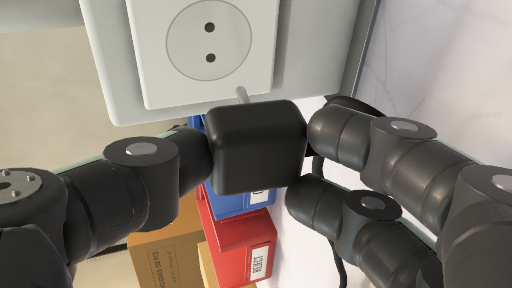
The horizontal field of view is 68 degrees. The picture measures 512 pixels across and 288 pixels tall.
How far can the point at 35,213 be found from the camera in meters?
0.085

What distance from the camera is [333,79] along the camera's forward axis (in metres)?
0.277

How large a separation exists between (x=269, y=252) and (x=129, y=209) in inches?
18.20

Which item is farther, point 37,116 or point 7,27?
point 37,116

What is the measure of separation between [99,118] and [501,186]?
3.101 metres

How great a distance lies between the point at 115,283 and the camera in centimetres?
365.1

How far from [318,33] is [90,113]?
9.579ft

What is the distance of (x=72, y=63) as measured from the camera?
257.1cm

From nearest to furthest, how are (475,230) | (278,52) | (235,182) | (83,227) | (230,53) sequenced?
1. (475,230)
2. (83,227)
3. (235,182)
4. (230,53)
5. (278,52)

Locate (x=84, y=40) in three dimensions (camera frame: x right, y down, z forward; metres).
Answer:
(-1.137, -0.686, 2.497)

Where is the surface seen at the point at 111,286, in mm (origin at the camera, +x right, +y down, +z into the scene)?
(-1391, 1372, 3626)

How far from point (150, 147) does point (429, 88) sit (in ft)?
0.503

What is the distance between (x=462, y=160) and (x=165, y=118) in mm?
193

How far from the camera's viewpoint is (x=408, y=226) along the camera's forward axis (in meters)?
0.125

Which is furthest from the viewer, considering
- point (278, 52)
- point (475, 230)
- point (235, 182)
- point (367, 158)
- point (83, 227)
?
point (278, 52)

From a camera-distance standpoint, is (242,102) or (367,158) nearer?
(367,158)

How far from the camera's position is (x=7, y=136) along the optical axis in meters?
2.767

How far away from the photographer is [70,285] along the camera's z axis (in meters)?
0.078

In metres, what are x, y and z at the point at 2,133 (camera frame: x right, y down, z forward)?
(-1.843, -0.076, 2.740)

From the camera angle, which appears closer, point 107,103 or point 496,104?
point 496,104

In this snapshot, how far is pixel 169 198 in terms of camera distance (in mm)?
123

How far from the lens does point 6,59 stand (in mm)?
2421

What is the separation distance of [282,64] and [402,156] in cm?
15.4
